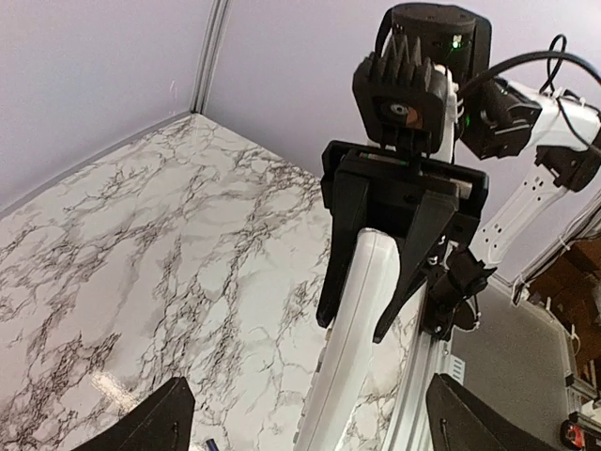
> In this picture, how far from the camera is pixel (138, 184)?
544 mm.
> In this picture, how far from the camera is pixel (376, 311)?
123 mm.
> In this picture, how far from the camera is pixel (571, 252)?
1609 mm.
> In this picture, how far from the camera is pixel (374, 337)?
143 mm.
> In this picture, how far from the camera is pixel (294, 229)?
607 mm.
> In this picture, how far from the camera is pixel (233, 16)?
662 mm.
